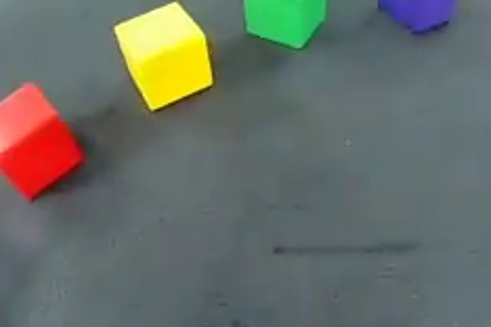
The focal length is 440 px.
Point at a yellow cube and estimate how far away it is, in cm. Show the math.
Position in the image: (166, 53)
Endpoints: (131, 69), (205, 39)
Apparent span = sqrt((205 - 131)^2 + (69 - 39)^2) = 80 px
True span: about 3.2 cm
Distance = focal length * true span / apparent span = 440 * 3.2 / 80 = 17.6 cm
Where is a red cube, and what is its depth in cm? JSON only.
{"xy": [30, 147], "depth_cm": 15.8}
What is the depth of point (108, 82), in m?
0.20
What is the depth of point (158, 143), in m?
0.18
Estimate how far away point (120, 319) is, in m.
0.15
